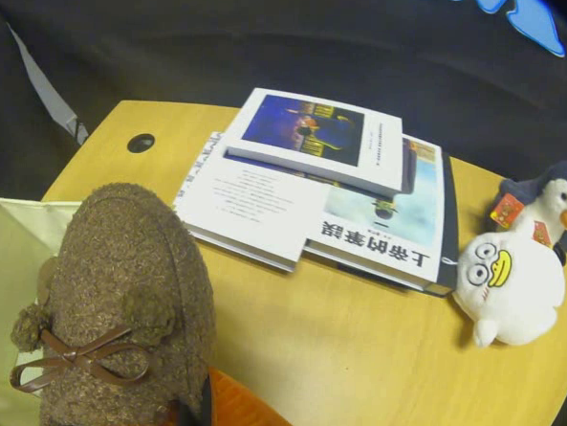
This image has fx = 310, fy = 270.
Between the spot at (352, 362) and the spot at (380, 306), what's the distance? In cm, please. About 9.0cm
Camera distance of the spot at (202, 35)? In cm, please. About 51.0cm
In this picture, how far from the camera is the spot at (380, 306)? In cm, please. About 38.7cm
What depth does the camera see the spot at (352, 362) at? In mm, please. About 341mm
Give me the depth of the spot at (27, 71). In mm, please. About 604mm
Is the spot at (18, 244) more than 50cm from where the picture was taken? No
